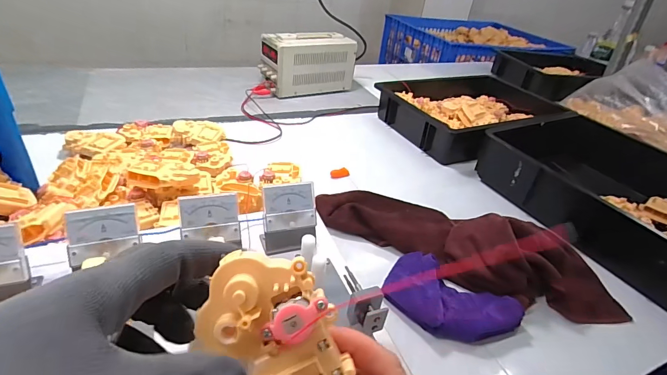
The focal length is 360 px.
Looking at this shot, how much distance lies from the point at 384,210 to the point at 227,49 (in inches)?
79.70

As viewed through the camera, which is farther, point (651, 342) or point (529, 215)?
point (529, 215)

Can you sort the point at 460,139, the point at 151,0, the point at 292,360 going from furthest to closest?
the point at 151,0 → the point at 460,139 → the point at 292,360

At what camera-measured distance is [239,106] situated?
3.188ft

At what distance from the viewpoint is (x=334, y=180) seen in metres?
0.719

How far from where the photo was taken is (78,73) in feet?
3.321

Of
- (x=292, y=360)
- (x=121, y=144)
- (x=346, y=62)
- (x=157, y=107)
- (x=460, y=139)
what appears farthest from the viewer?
(x=346, y=62)

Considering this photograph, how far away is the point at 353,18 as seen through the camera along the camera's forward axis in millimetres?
2569

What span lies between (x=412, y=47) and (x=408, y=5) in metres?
0.852

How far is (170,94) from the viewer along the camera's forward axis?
982mm

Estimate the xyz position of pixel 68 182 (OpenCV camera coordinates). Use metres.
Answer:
(-0.393, -0.007, 0.539)

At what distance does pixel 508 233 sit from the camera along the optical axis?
0.502m

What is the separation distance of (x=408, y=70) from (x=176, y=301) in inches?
64.79

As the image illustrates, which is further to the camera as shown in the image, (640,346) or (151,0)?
(151,0)

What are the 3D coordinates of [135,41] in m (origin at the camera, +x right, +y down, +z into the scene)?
(-1.149, -0.847, 2.112)

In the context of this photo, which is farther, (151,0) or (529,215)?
(151,0)

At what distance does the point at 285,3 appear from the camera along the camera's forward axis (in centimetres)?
223.6

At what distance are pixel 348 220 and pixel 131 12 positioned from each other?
2.110 m

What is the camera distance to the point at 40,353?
127mm

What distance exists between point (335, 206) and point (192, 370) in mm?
473

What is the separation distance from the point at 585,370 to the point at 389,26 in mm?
1889

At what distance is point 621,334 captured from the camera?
493 millimetres

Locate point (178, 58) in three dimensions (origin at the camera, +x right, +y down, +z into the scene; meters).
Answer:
(-0.938, -0.778, 2.199)
